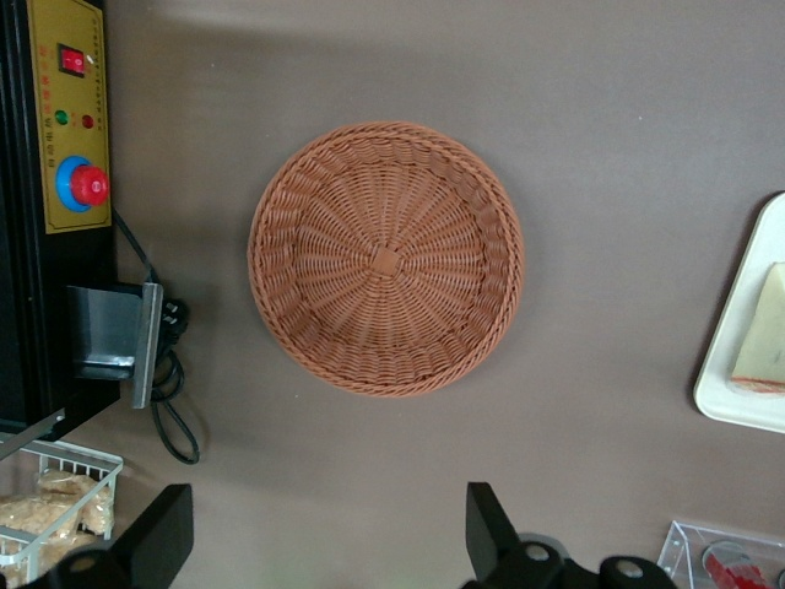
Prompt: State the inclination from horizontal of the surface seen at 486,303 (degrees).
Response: 52

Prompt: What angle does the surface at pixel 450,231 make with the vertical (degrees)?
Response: 89

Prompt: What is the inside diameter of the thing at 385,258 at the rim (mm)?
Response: 272

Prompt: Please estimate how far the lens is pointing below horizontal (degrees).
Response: 76

